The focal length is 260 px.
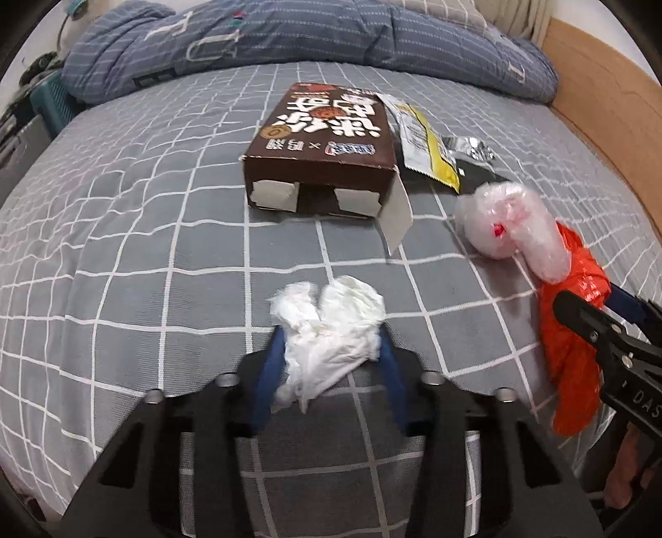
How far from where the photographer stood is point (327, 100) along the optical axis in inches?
7.09

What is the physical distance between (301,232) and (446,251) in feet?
0.322

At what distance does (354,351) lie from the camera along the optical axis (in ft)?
0.337

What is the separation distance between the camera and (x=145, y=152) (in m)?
0.216

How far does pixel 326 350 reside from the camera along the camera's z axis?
0.327ft

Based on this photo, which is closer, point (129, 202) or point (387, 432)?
point (387, 432)

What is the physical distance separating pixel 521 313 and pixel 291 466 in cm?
16.1

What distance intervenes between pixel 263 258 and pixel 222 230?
36 millimetres

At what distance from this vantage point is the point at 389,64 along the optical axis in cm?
50.9

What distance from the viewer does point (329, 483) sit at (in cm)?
8.2

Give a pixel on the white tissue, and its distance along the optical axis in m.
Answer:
[331, 327], 0.107 m

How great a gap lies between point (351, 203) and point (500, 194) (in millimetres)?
97

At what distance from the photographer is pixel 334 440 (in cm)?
9.4

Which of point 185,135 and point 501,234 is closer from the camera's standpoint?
point 501,234

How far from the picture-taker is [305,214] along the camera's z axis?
0.170 metres

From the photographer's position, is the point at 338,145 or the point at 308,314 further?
the point at 338,145

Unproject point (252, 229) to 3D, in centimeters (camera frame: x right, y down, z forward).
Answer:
(-5.0, -2.8, 16.1)

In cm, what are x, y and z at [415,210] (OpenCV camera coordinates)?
(6.5, -4.6, 17.9)
